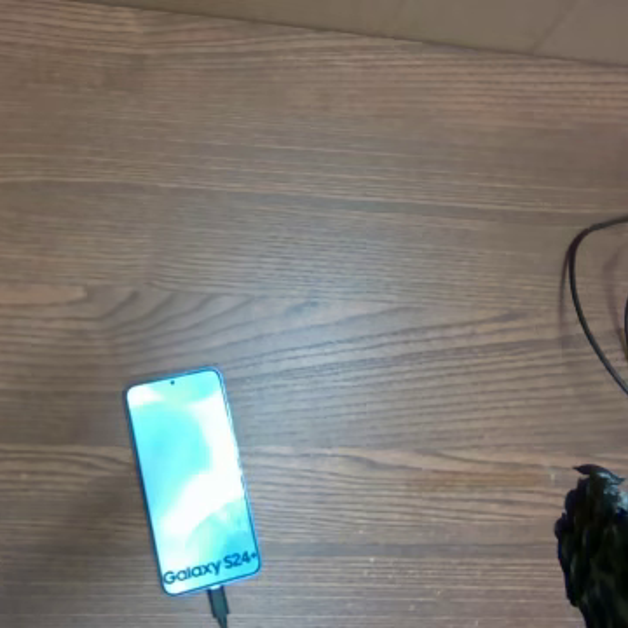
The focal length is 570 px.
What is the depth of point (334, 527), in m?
0.443
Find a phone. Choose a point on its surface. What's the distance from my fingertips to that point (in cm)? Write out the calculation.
Where the fingertips would meet: pixel (250, 515), depth ~ 9.5 cm
Phone: pixel (194, 484), depth ~ 42.7 cm
Forward = object depth - fingertip depth = 42.7 - 9.5 = 33.2 cm
Right of the fingertips ~ -4.6 cm
Down from the fingertips ~ 9.3 cm
Distance = sqrt(forward**2 + right**2 + down**2) = sqrt(33.2**2 + (-4.6)**2 + 9.3**2) = 34.8 cm
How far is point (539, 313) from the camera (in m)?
0.500
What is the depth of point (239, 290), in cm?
46.6
